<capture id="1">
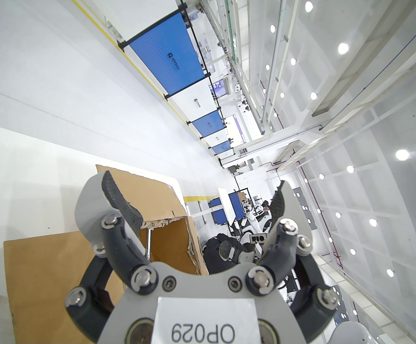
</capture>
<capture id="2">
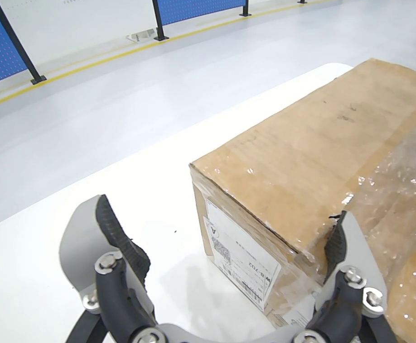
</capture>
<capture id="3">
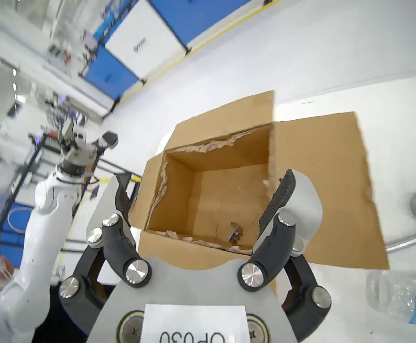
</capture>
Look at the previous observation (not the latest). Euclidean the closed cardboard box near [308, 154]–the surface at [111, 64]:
2.75 m.
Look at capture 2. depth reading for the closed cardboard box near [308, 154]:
0.16 m.
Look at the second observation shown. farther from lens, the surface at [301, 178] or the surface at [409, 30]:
The surface at [409, 30].
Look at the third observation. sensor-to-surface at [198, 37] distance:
2.59 m.
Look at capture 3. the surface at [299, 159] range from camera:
0.25 m.
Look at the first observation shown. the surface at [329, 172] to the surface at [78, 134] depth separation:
4.68 m.
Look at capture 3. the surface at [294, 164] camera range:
0.25 m.
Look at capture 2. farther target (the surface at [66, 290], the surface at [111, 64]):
The surface at [111, 64].
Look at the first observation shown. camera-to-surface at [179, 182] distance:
2.70 m.
